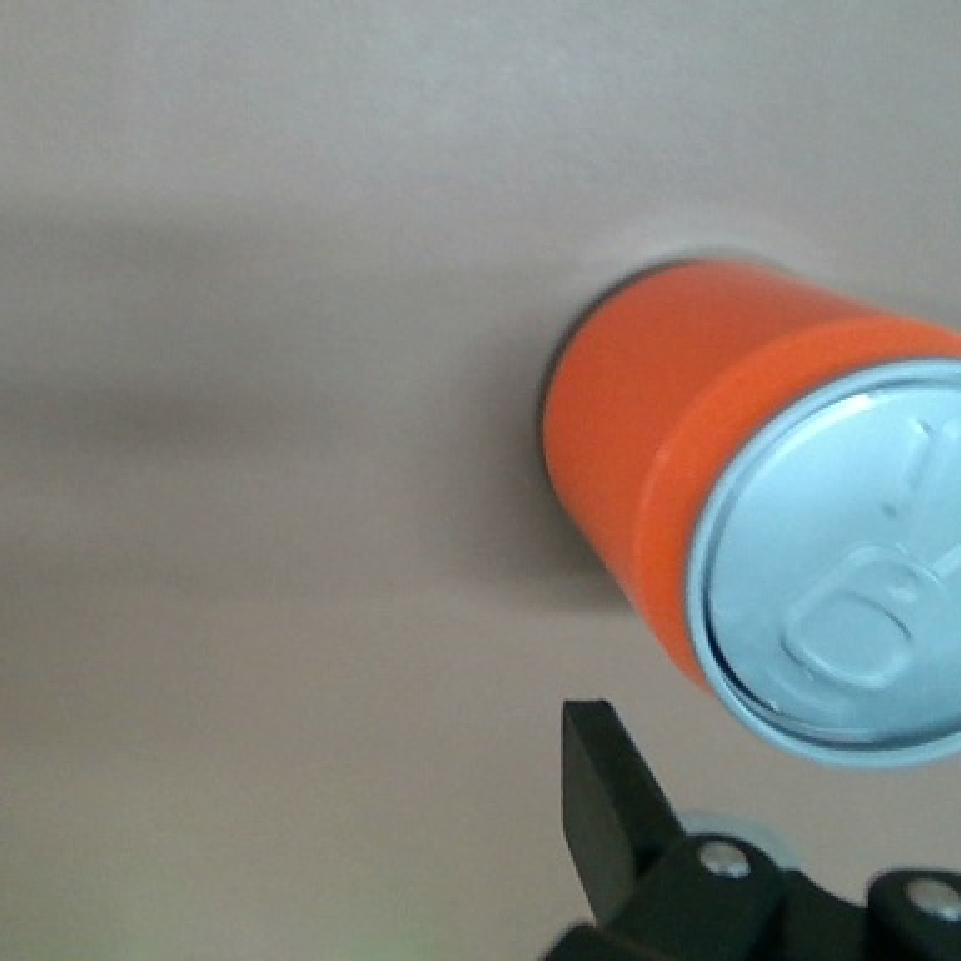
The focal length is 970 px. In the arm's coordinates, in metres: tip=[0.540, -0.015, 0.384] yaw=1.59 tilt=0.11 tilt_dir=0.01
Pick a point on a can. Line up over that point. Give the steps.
Can: pixel (849, 516)
Going straight down, the gripper lands at: (315, 315)
Error right in the picture ≈ 0.199 m
Error up in the picture ≈ -0.043 m
Picture right, in the arm's axes = (cos(yaw), sin(yaw)) = (cos(1.59), sin(1.59)) = (-0.019, 1.000)
Picture up, in the arm's axes = (-sin(yaw), cos(yaw)) = (-1.000, -0.019)
Move = error right × picture right + error up × picture up = 0.199 × (-0.019, 1.000) + (-0.043) × (-1.000, -0.019) = (0.039, 0.200) m
Target = tip + move = (0.540, -0.015) + (0.039, 0.200) = (0.579, 0.185) m
Distance to move = √(0.039² + 0.200²) = 0.204 m
Lined up already (within 0.02 m)? 0.204 ≥ 0.02, so no
